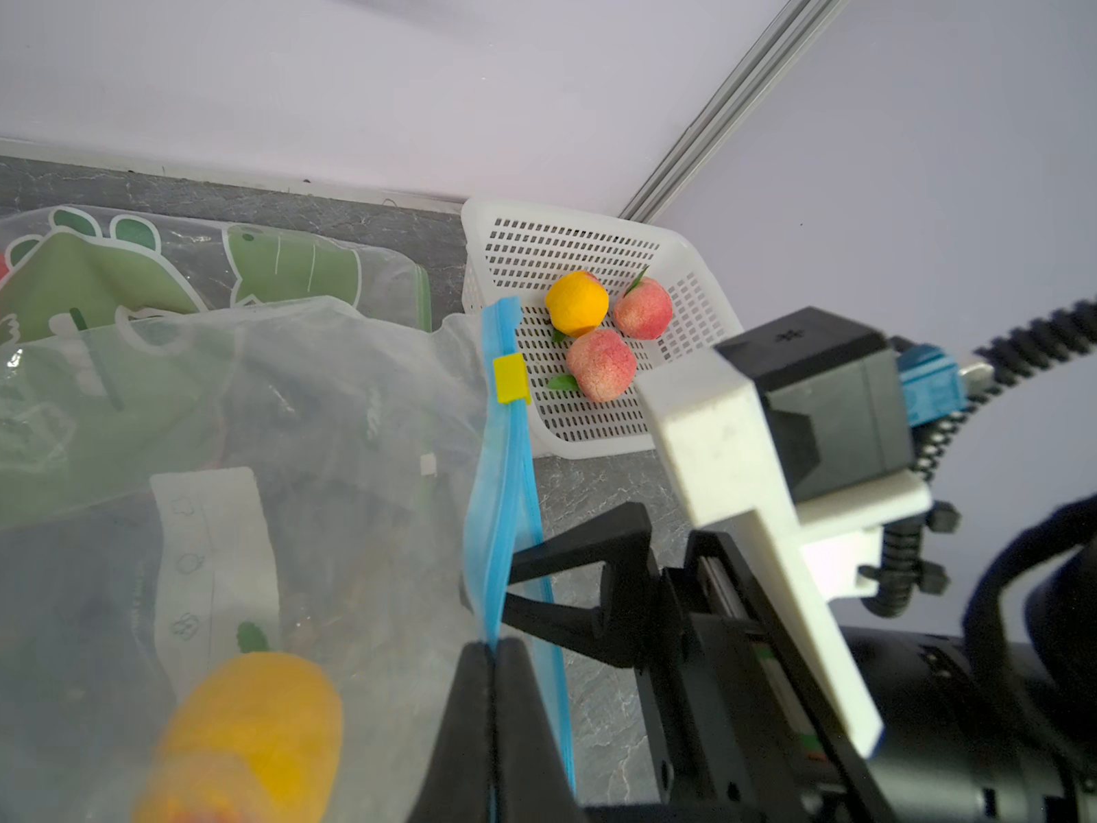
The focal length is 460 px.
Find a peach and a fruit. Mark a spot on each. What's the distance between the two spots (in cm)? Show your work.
Peach: at (642, 315), depth: about 57.0 cm
Fruit: at (600, 358), depth: about 48.4 cm
Offset across the image: about 9.3 cm
Depth offset = 57.0 - 48.4 = 8.6 cm
Distance = sqrt(offset across the image^2 + depth offset^2) = sqrt(9.3^2 + 8.6^2) = 12.7 cm
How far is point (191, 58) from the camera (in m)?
0.412
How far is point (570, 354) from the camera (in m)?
0.513
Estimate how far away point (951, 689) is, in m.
0.110
